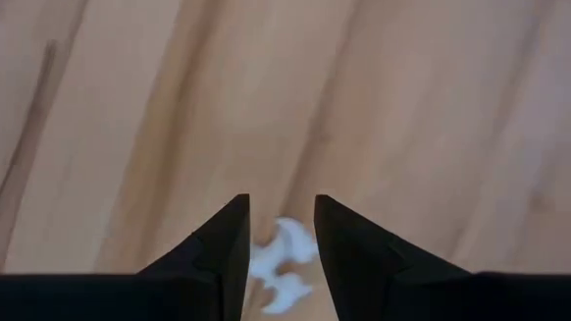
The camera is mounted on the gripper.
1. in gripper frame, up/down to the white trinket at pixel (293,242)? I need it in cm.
6.1 cm down
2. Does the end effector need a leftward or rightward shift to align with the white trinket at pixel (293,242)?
right
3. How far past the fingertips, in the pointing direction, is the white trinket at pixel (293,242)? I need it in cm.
about 6.9 cm
